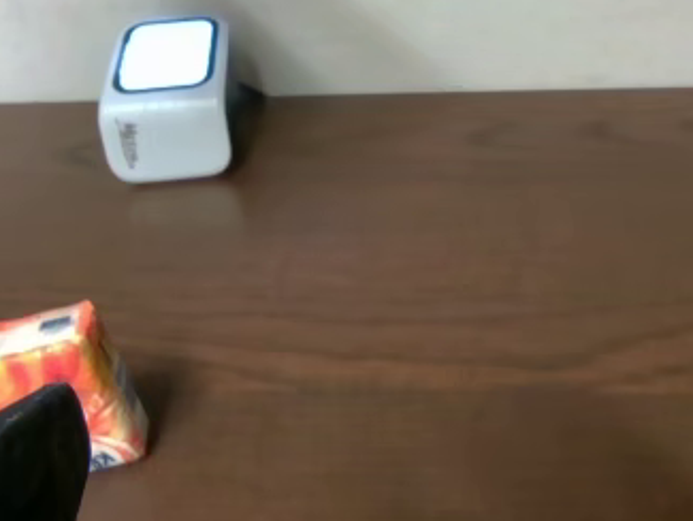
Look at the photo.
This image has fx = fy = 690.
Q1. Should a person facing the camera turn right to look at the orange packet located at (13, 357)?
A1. Yes.

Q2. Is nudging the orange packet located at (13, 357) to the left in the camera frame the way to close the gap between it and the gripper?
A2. No.

